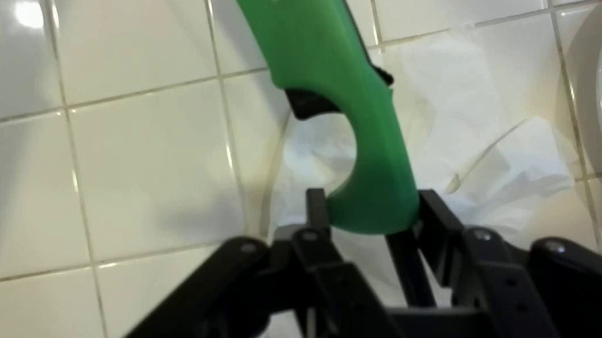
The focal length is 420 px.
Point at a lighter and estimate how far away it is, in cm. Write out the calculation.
Position in the image: (324, 44)
Edges: (290, 106), (378, 67)
Size in pixels = sqrt((378 - 290)^2 + (106 - 67)^2) = 96 px
Physical size ≈ 3.4 cm
Distance from the camera = focal length * physical size / size in pixels = 420 * 3.4 / 96 = 14.9 cm
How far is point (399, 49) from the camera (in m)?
0.277
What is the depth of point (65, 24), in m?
0.295
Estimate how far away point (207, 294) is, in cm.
9.9
